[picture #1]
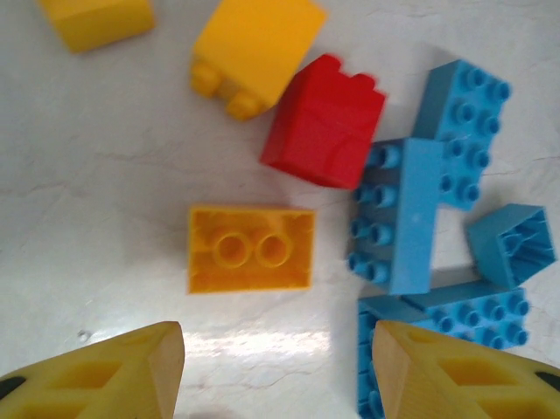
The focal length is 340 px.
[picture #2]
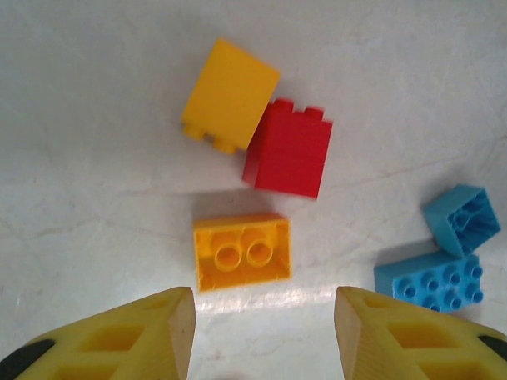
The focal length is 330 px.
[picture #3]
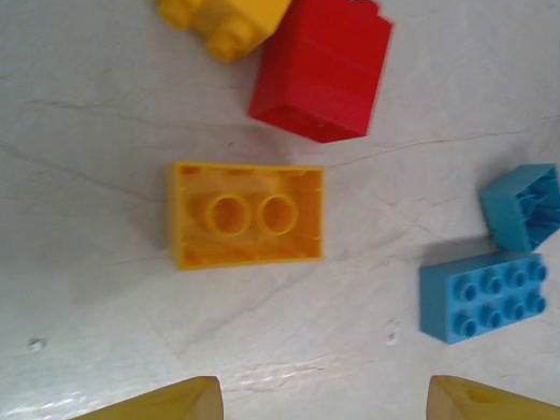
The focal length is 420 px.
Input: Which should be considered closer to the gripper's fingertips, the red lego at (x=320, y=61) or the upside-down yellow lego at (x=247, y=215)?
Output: The upside-down yellow lego.
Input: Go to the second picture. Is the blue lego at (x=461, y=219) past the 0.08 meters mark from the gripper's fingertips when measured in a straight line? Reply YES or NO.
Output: YES.
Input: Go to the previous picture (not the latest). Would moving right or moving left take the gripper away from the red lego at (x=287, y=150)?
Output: Left.
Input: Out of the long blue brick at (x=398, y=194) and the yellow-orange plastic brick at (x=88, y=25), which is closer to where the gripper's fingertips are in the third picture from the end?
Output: The long blue brick.
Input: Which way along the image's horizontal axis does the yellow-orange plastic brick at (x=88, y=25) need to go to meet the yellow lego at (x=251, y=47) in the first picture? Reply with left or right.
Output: Right.
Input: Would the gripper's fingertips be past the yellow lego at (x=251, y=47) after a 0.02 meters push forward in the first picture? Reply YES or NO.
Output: NO.
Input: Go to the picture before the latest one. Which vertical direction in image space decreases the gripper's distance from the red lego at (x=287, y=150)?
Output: Up.
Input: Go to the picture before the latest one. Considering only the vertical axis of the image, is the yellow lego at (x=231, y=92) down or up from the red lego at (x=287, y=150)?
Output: Up.
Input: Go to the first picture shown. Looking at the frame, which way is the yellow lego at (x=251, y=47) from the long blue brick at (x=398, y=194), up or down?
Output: Up.
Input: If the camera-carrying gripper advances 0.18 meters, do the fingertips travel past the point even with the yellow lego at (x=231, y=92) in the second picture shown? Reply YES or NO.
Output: YES.
